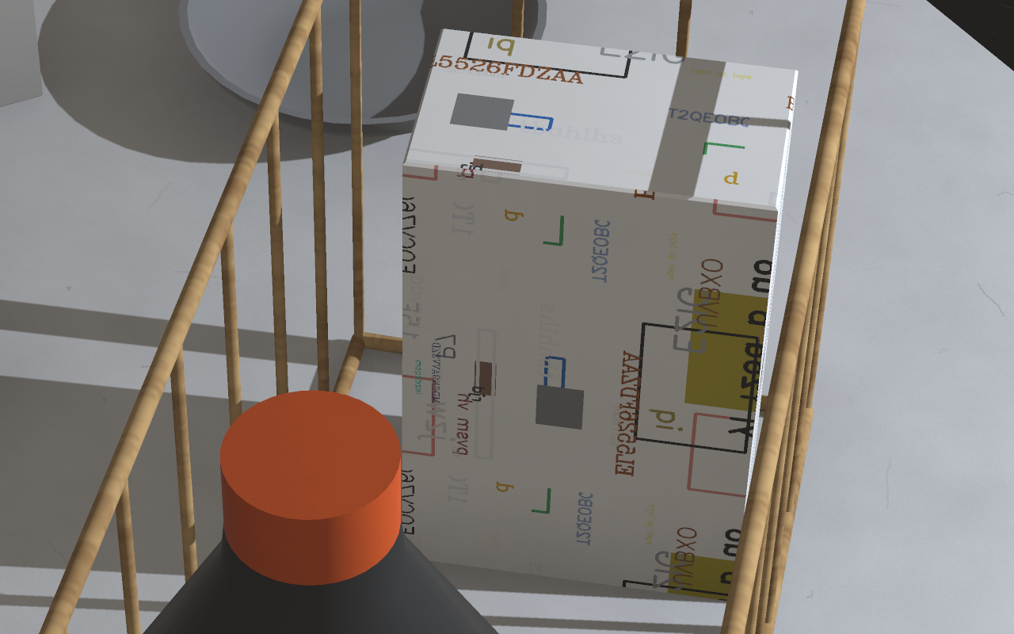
Along the camera's viewing axis, the point at (207, 43) is 41.6 in out.
When the bowl near (388, 53) and the box near (588, 307) are compared by distance to the camera, the closer is the box.
The point at (670, 43) is at a depth of 43.0 in.
Looking through the camera, the point at (909, 80) is about 42.5 in away.
